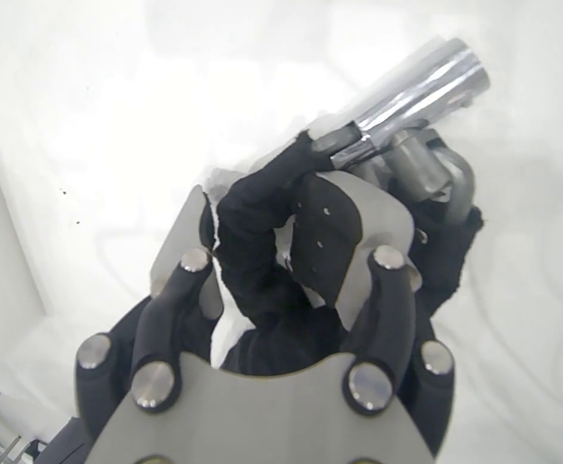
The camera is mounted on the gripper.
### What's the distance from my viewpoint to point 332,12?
Point 332,12 sits about 82 mm away.

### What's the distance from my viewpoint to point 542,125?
Point 542,125 sits about 88 mm away.

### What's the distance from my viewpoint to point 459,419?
Point 459,419 sits about 185 mm away.

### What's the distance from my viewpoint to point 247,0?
Point 247,0 sits about 84 mm away.

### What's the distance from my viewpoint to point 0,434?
Point 0,434 sits about 4307 mm away.

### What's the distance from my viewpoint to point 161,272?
Point 161,272 sits about 88 mm away.

